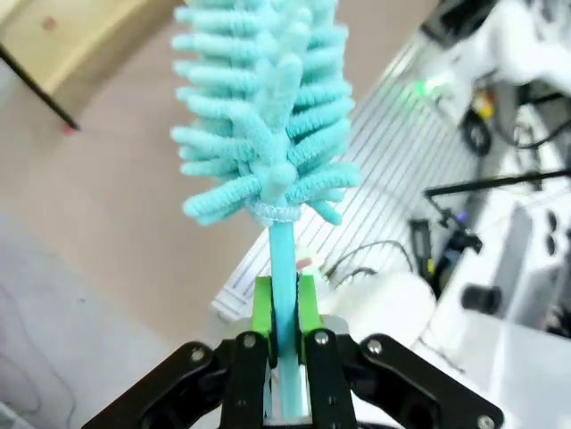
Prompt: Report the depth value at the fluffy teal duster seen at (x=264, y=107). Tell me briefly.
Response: Roughly 98 mm from the viewpoint.

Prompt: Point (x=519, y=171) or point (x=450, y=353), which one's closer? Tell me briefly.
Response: Point (x=450, y=353) sits closer.

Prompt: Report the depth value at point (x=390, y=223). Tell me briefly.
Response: About 849 mm.

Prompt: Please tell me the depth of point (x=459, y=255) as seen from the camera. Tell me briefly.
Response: Depth: 857 mm.

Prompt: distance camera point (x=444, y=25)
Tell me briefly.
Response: Maybe 1757 mm.

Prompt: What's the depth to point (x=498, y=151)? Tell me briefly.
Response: Depth: 959 mm.

